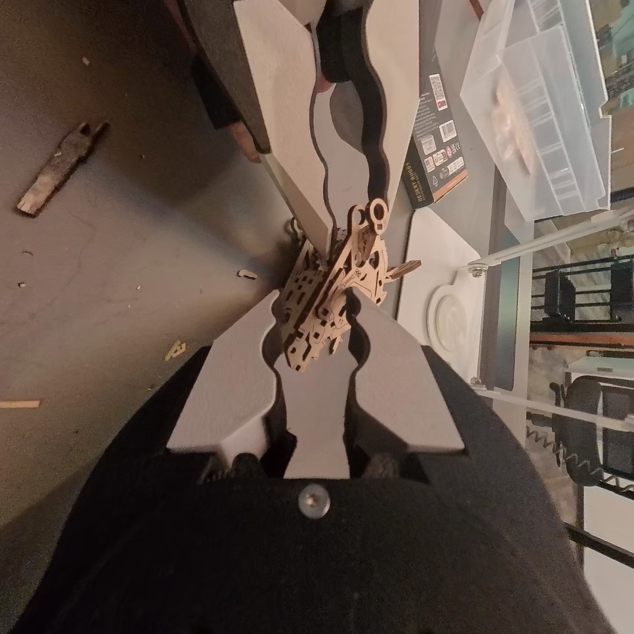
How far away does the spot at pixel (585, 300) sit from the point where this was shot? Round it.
287 cm

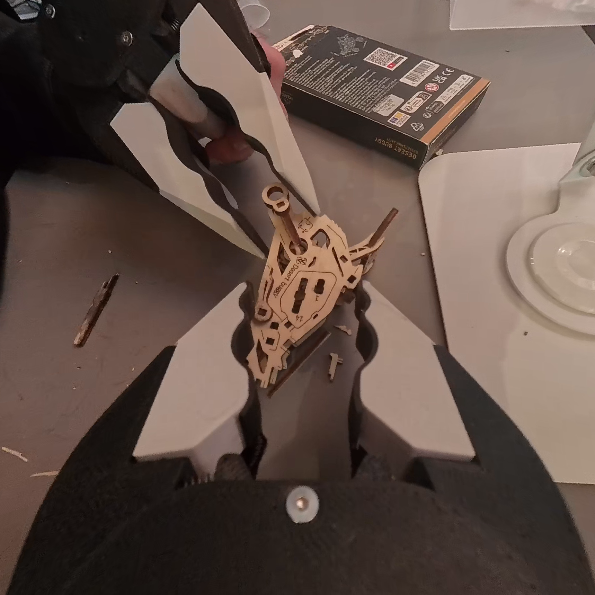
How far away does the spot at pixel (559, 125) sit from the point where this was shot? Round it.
23 cm

